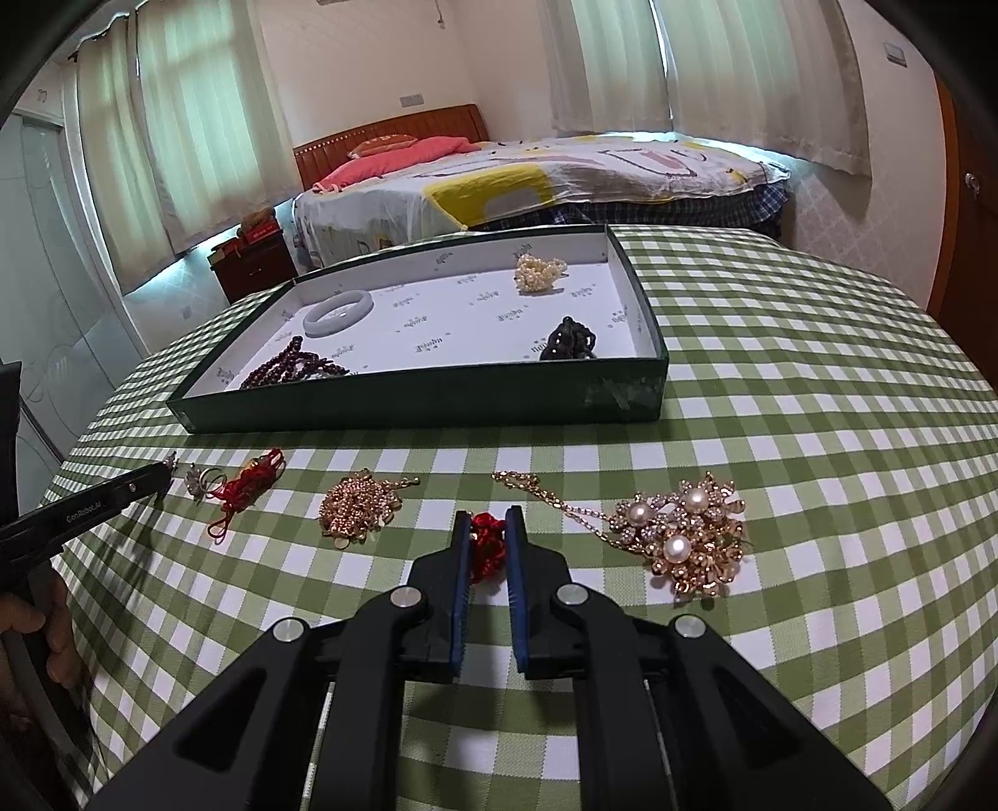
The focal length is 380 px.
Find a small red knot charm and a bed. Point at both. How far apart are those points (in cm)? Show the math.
Small red knot charm: at (487, 546), depth ≈ 12.2 cm
Bed: at (531, 180), depth ≈ 53.3 cm
Difference in the image plane ≈ 45.6 cm
Depth difference = 53.3 - 12.2 = 41.1 cm
Straight-line distance = √(difference in the image plane² + depth difference²) = √(45.6² + 41.1²) = 61.4 cm
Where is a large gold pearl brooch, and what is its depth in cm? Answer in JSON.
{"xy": [687, 537], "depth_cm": 11.0}
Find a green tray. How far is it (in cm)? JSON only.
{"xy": [437, 411], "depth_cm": 18.0}
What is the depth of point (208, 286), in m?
1.88
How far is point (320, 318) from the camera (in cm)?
33.5
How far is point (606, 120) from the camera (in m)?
1.35
